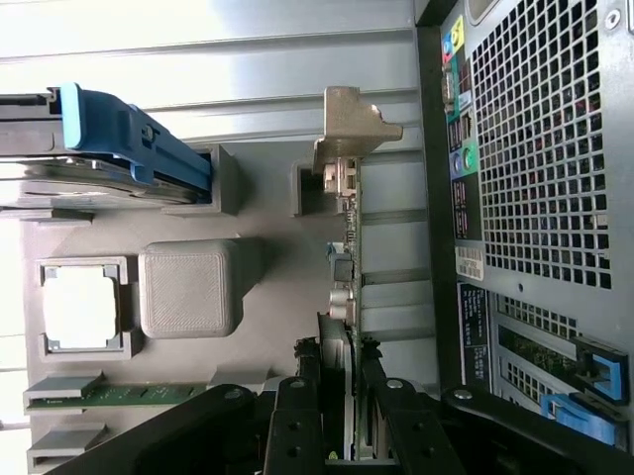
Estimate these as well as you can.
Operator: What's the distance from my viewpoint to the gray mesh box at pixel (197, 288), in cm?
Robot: About 11.4 centimetres.
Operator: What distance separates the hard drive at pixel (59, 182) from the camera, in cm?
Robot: About 11.7 centimetres.
